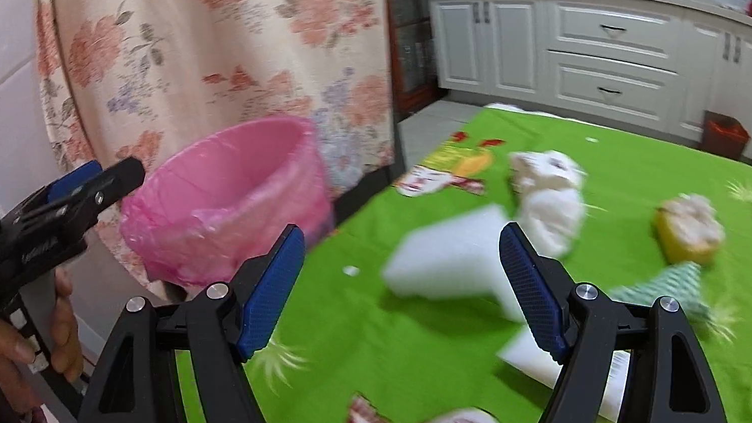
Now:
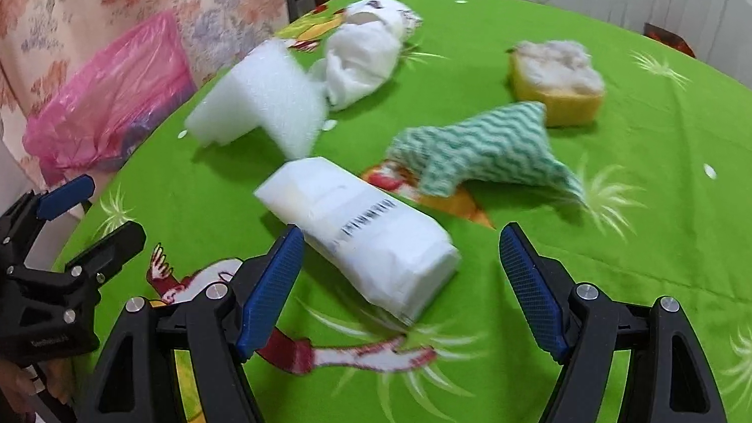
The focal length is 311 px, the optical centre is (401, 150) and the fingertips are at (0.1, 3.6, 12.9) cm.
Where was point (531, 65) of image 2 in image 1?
[679, 224]
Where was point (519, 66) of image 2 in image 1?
[669, 225]
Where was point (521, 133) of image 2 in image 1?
[691, 291]
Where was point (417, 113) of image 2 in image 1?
[604, 271]
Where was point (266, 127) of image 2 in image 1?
[497, 293]
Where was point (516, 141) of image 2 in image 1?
[689, 298]
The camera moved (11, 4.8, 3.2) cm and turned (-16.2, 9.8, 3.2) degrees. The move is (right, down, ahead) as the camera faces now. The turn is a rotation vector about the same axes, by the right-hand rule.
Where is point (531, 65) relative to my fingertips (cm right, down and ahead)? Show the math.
Match in image 1: (679, 224)
Lens distortion: too large to triangulate
Estimated depth ~ 18.0 cm
Right of the camera ~ 8.2 cm
Down from the camera ~ -5.4 cm
From the fingertips = (right, down, depth) - fingertips = (8.2, -5.4, 18.0) - (0.1, 3.6, 12.9) = (8.1, -9.0, 5.1) cm
Is that point where the fingertips would close? no
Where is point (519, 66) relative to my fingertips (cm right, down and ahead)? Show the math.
Match in image 1: (669, 225)
Lens distortion: too large to triangulate
Estimated depth ~ 18.6 cm
Right of the camera ~ 7.6 cm
Down from the camera ~ -5.4 cm
From the fingertips = (right, down, depth) - fingertips = (7.6, -5.4, 18.6) - (0.1, 3.6, 12.9) = (7.5, -9.0, 5.7) cm
Is that point where the fingertips would close? no
